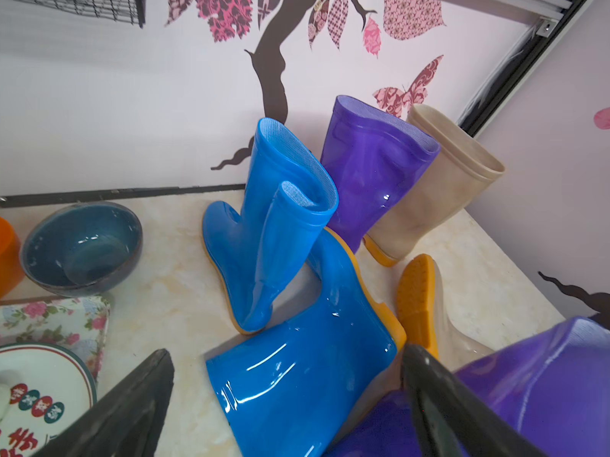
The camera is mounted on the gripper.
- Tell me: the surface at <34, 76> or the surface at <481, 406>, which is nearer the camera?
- the surface at <481, 406>
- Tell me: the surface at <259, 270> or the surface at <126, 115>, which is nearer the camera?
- the surface at <259, 270>
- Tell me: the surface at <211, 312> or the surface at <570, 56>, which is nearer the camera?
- the surface at <211, 312>
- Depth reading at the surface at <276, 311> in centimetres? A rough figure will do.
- approx. 43cm
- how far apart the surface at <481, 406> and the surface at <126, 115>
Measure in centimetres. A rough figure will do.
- approx. 54cm
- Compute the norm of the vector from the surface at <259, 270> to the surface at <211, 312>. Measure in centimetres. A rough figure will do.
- approx. 17cm
